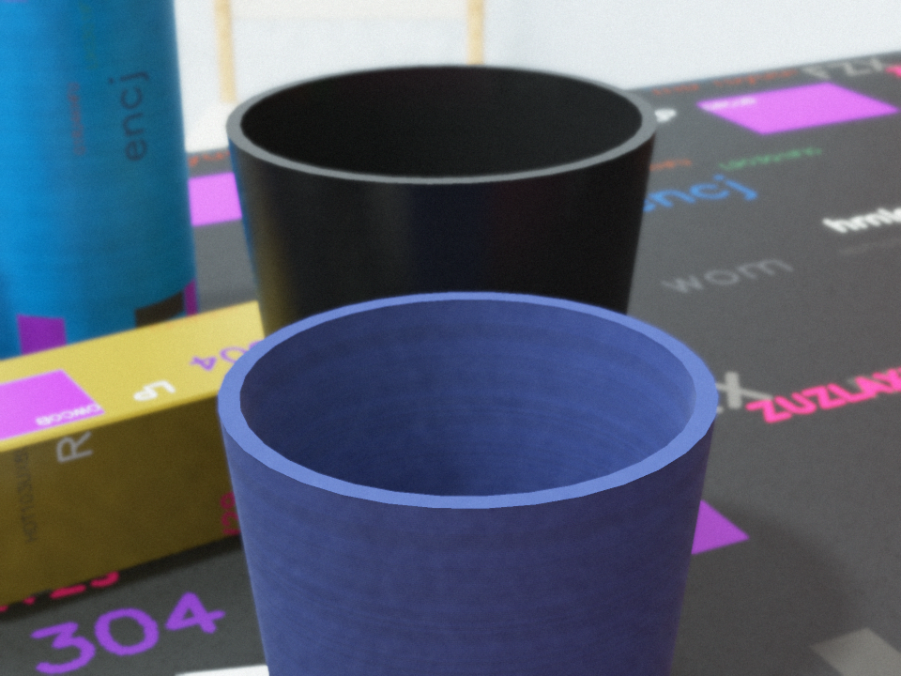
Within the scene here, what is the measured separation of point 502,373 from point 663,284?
28.5 centimetres

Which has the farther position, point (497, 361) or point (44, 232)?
point (44, 232)

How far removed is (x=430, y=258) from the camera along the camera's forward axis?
29.1 cm

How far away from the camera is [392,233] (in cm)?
28.9

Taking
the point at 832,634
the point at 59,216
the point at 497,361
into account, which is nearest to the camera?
the point at 497,361

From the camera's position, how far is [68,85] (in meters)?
0.432

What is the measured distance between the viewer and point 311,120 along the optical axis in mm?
350

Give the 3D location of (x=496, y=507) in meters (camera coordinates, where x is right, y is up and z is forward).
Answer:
(0.006, -0.020, 0.198)

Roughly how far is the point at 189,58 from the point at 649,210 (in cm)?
321.6

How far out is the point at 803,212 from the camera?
601 millimetres

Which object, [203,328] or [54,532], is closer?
[54,532]

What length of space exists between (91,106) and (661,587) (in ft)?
0.877

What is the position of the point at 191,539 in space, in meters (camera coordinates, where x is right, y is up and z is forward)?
(-0.061, -0.047, 0.386)

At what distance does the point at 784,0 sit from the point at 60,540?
3.583 meters

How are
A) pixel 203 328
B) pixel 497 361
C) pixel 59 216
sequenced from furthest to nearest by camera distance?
pixel 59 216 → pixel 203 328 → pixel 497 361

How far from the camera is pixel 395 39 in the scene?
410.0 centimetres

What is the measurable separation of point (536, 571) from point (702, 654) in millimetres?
153

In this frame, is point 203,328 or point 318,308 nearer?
point 318,308

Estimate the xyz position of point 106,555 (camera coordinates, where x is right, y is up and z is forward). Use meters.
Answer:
(-0.079, -0.050, 0.375)

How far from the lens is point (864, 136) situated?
2.258 feet

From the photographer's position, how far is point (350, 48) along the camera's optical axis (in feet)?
13.153

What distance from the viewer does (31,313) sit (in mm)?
459

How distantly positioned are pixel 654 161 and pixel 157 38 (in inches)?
10.61
